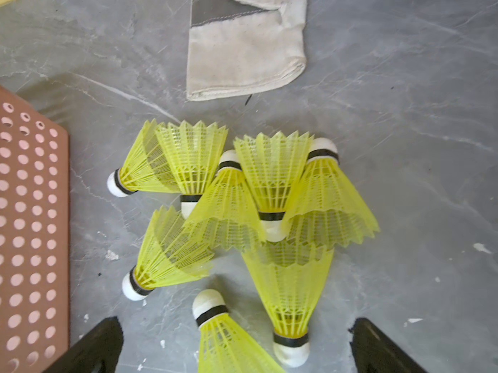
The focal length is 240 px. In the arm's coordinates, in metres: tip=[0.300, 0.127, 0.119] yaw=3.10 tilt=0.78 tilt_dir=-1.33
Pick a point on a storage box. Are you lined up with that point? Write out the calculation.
Storage box: pixel (23, 216)
Where the gripper would land if it went straight down: (262, 304)
Offset right in the picture ≈ -0.208 m
Offset up in the picture ≈ 0.062 m
Picture right, in the arm's axes = (cos(yaw), sin(yaw)) = (cos(3.10), sin(3.10)) = (-0.999, 0.042)
Picture up, in the arm's axes = (-sin(yaw), cos(yaw)) = (-0.042, -0.999)
Move = offset right × picture right + offset up × picture up = -0.208 × (-0.999, 0.042) + 0.062 × (-0.042, -0.999) = (0.205, -0.071) m
Target = tip + move = (0.300, 0.127) + (0.205, -0.071) = (0.505, 0.056) m
Distance to move = √(0.205² + (-0.071)²) = 0.217 m
Lined up (within 0.02 m)? 0.217 ≥ 0.02, so no
